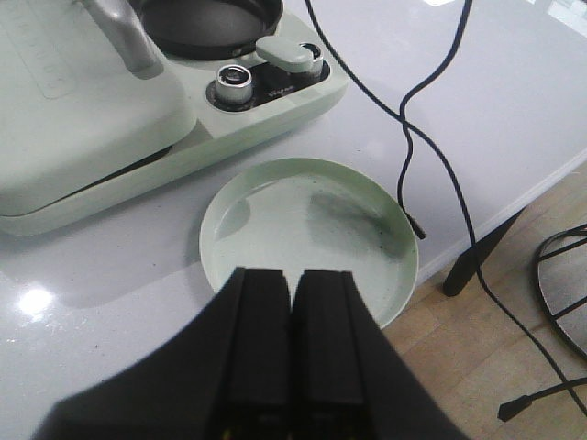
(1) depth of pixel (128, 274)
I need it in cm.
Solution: around 36.6 centimeters
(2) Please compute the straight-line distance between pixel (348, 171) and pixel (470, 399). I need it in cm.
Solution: around 94.6 centimeters
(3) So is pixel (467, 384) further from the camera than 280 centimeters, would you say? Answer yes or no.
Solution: no
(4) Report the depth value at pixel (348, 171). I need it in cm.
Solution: around 43.4 centimeters
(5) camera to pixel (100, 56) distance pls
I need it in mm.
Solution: around 354 millimeters
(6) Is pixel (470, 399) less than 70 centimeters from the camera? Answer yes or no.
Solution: no
